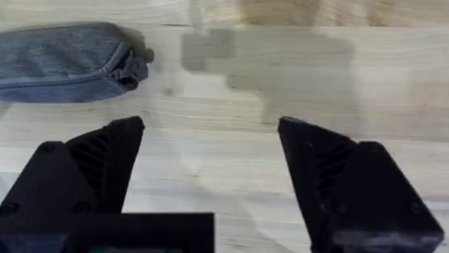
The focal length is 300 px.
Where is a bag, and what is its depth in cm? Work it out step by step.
Location: (75, 63)
Edge pixels: (40, 29), (47, 102)
Size in the image = sqrt((47 - 40)^2 + (102 - 29)^2) = 73 px
Real size ≈ 8.2 cm
Depth = focal length * real size / size in the image = 300 * 8.2 / 73 = 33.7 cm
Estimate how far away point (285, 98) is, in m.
0.368
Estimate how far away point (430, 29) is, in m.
0.319
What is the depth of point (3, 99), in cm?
34.7
